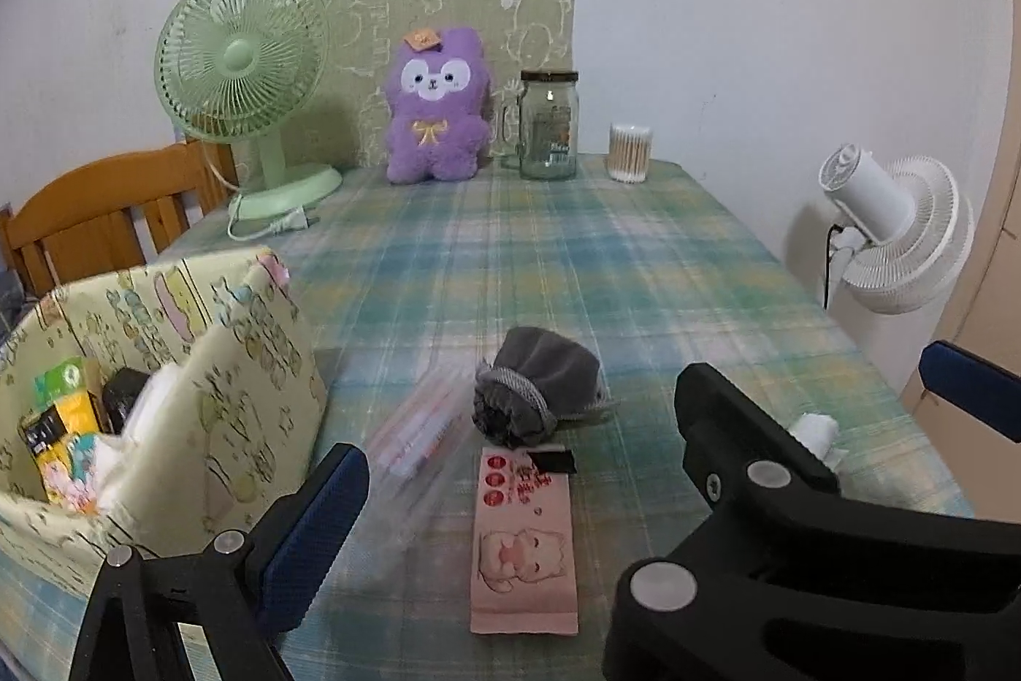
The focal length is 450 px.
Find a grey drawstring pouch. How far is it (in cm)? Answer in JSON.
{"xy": [543, 378], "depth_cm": 20.4}
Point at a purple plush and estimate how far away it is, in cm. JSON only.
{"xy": [434, 88], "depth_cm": 50.1}
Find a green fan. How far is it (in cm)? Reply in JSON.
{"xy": [243, 42], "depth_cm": 32.6}
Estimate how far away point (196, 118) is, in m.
0.353
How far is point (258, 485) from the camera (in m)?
0.137
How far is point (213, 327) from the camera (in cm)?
12.8
